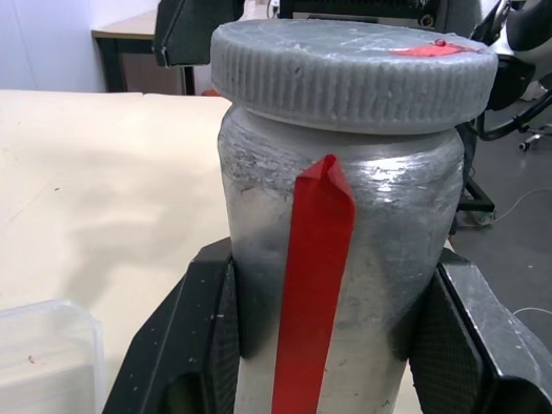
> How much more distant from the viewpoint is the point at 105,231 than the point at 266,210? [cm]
29.7 cm
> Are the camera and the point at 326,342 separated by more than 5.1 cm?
yep
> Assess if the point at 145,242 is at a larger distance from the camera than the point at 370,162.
yep
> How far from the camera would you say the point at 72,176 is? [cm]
45.1 cm
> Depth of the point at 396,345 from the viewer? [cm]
7.8 cm
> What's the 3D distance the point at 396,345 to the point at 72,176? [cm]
44.9 cm
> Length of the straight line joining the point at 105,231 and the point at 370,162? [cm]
34.5 cm
